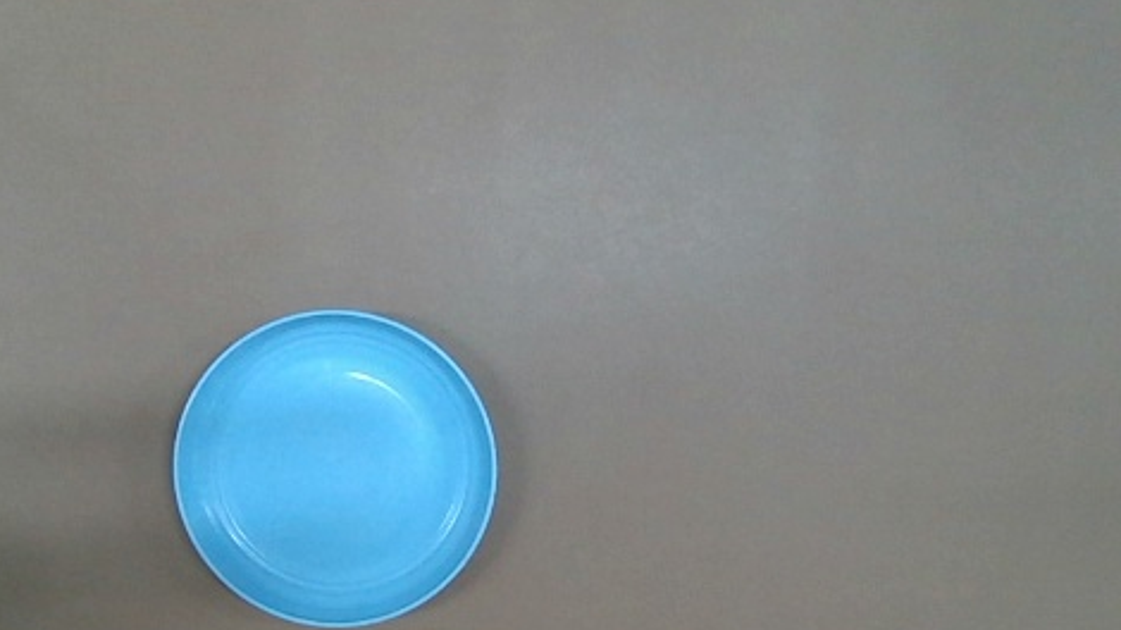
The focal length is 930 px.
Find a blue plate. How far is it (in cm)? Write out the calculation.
Position in the image: (339, 468)
Edges: (172, 468), (497, 468)
Size in pixels = 497 - 172 = 325 px
Real size ≈ 20.0 cm
Depth = focal length · real size / size in pixels = 930 · 20.0 / 325 = 57.2 cm
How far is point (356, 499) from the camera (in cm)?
58.6
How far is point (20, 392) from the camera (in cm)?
58.4
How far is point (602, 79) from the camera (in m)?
0.568
